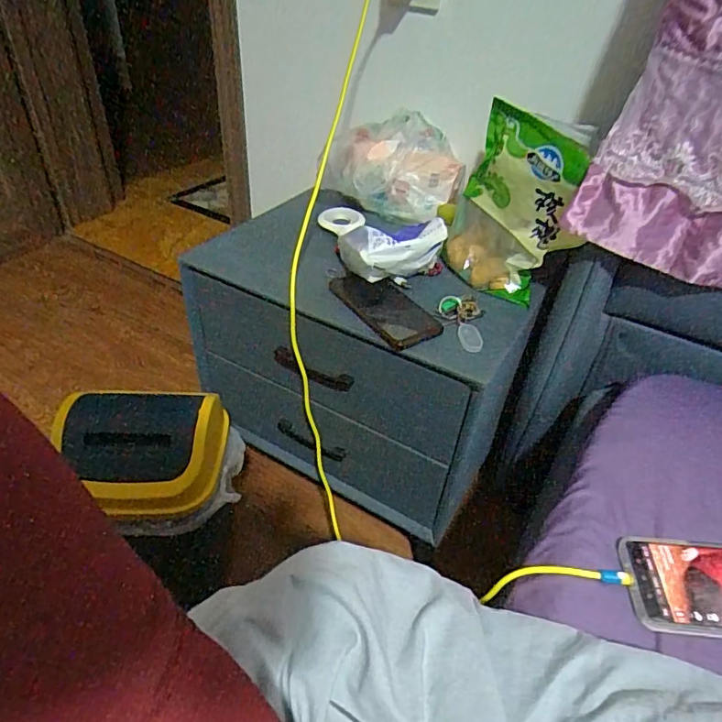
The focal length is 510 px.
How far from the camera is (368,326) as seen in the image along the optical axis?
650mm

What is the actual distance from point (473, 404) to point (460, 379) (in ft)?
0.133

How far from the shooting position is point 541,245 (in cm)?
68.4

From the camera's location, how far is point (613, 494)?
1.705 ft

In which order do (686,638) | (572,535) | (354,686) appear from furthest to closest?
(572,535), (686,638), (354,686)

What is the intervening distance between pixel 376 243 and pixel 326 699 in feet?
1.705

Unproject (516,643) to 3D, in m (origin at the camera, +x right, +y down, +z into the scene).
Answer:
(0.119, 0.216, 0.393)

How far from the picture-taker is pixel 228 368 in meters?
0.855

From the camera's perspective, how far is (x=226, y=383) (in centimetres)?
87.8

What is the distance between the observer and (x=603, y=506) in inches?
20.21

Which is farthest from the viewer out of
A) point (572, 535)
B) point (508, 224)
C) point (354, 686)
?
point (508, 224)

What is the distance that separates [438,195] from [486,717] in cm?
74.8

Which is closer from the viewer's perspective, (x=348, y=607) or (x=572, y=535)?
(x=348, y=607)

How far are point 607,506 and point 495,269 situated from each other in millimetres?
356

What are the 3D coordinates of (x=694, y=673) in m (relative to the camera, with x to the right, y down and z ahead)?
(0.247, 0.232, 0.381)

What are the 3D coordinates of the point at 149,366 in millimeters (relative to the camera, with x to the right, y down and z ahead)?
(-543, 15, 1323)

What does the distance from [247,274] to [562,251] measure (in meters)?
0.427

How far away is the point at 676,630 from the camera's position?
0.419m

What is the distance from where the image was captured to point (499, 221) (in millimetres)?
726

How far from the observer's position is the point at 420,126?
885mm

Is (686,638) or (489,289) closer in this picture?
(686,638)

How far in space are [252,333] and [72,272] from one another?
1.112 m

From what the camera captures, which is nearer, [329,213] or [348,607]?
[348,607]
